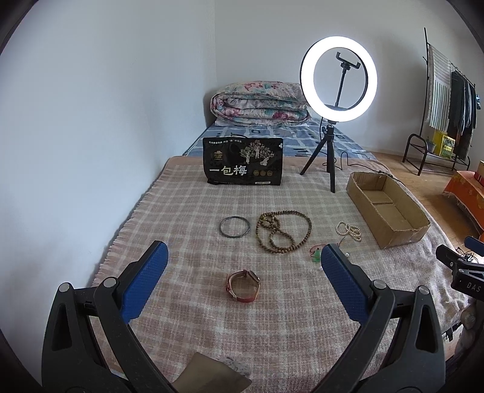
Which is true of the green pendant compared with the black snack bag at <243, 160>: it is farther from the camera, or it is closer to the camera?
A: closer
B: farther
A: closer

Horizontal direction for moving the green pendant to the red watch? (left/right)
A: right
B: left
B: left

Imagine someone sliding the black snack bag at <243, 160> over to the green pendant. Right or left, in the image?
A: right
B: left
A: right

